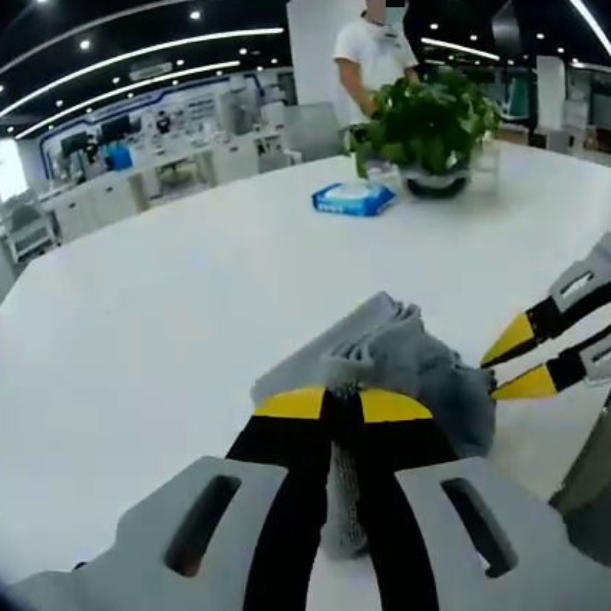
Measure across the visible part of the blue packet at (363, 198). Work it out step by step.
Actual size ~ 18.9 cm
Opposite edges: (311, 198), (393, 198)
Size in the image = 393 - 311 = 82 px
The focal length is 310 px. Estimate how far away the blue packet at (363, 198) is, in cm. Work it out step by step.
Depth = focal length * actual size / size in the image = 310 * 18.9 / 82 = 71.5 cm
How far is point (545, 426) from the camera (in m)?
0.198
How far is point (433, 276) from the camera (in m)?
0.431
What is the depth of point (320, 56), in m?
3.260
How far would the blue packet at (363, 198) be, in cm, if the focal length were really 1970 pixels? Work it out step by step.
Depth = focal length * actual size / size in the image = 1970 * 18.9 / 82 = 454.1 cm
